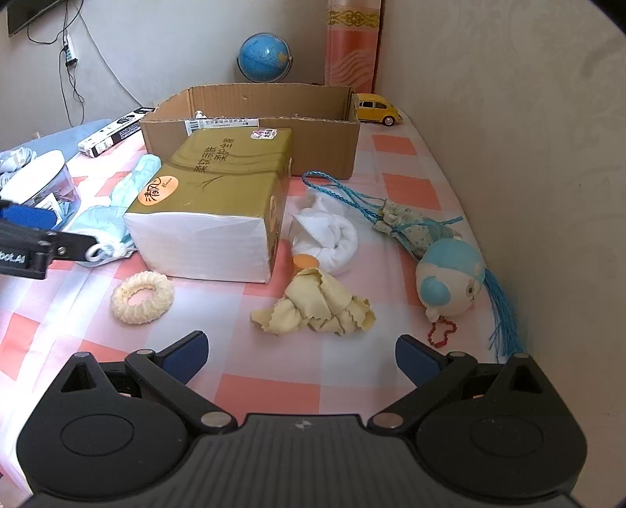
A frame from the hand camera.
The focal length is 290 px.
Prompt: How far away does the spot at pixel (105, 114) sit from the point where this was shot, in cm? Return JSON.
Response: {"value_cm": 114.4}

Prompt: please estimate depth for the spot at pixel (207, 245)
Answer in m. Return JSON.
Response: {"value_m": 0.170}

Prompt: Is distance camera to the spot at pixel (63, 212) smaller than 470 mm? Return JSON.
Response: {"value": true}

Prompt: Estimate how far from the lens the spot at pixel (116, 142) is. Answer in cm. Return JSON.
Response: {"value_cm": 37.4}

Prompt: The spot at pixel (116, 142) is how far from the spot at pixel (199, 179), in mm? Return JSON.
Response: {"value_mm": 345}

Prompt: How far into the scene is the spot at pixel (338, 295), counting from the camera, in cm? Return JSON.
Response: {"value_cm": 15.4}

